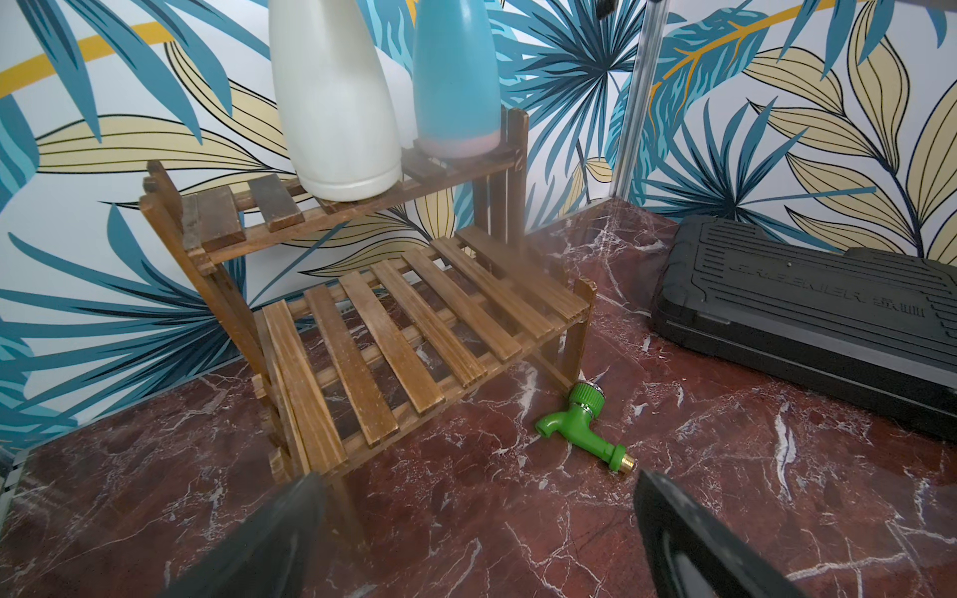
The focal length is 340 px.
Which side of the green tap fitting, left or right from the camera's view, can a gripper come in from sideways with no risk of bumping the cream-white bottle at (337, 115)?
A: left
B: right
B: right
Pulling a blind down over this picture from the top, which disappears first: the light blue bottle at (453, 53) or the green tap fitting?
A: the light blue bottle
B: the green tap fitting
A: the light blue bottle
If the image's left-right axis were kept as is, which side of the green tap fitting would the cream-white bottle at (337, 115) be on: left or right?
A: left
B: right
A: left
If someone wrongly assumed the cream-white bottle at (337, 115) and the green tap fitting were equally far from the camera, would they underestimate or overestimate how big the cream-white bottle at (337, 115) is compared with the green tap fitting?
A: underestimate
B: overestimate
B: overestimate
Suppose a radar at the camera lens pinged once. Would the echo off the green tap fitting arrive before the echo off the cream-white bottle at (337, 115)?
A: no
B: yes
A: no
